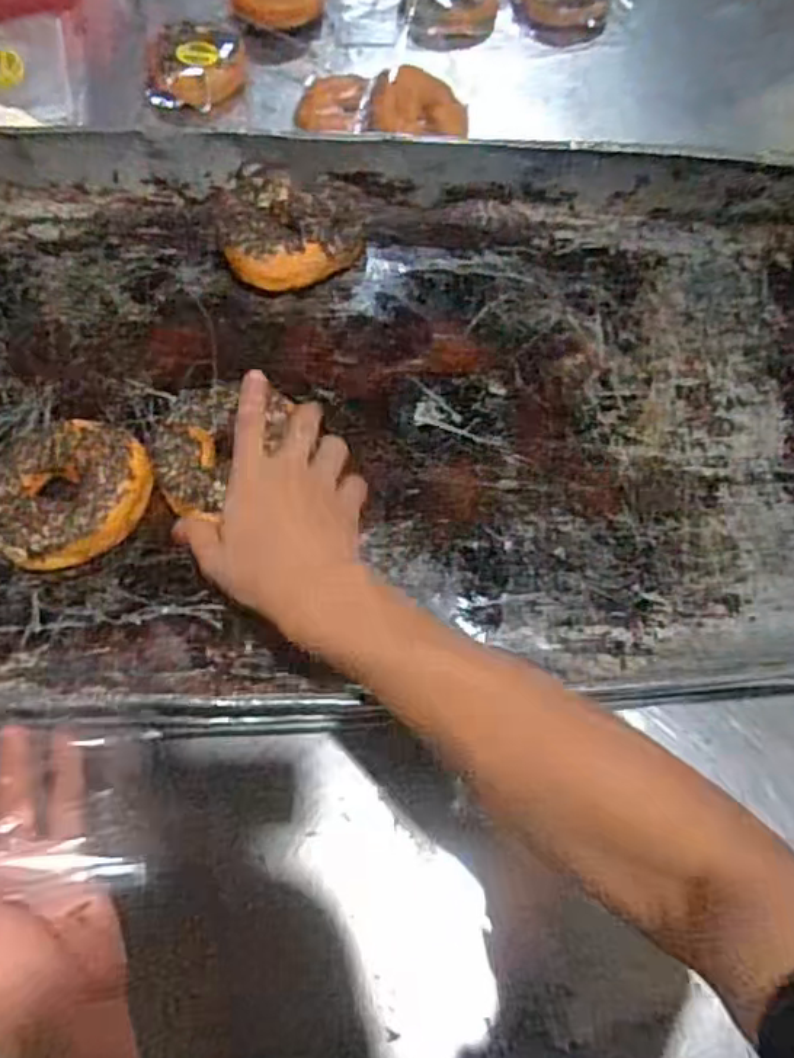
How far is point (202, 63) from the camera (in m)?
0.78
